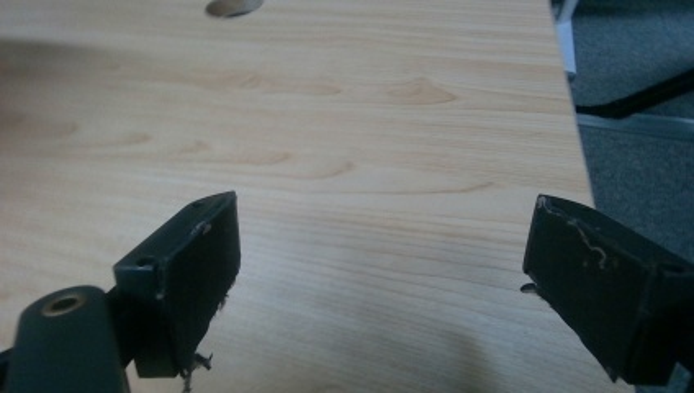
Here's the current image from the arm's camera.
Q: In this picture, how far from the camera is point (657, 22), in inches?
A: 46.9 in.
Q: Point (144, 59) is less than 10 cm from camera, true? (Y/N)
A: N.
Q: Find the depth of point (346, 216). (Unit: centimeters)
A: 15.5 cm.
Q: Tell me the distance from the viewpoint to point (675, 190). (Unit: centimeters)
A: 80.8 cm.
